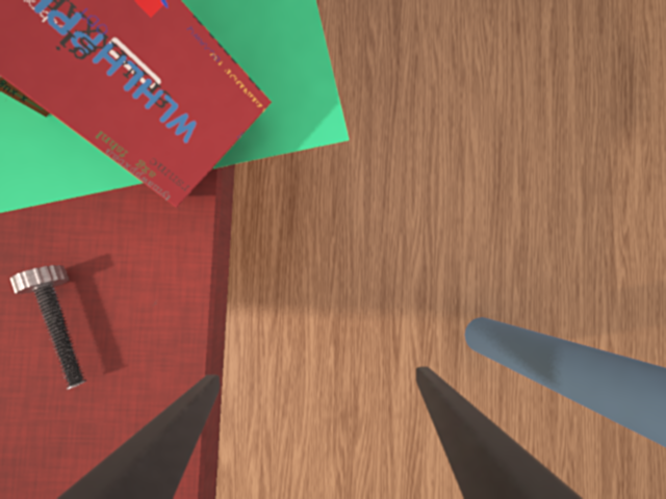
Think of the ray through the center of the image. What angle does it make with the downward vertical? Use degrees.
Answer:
Approximately 5 deg
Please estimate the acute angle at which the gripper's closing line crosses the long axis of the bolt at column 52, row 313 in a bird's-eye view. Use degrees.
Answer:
Approximately 71 deg
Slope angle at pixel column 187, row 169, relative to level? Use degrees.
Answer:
Approximately 32 deg
